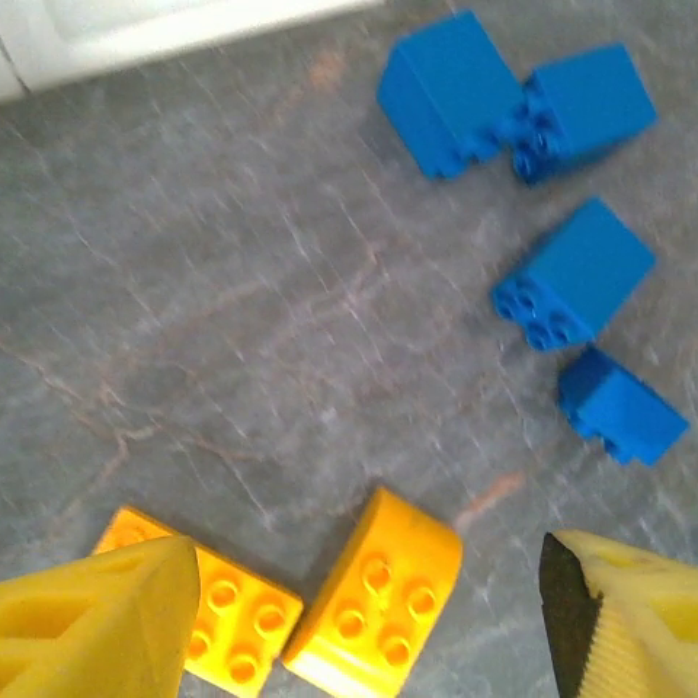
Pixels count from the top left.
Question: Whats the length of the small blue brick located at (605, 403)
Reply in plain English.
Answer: 42 mm end to end.

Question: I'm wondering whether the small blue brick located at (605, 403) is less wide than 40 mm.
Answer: yes

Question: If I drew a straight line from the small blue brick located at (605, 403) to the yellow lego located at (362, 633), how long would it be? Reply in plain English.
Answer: 103 mm

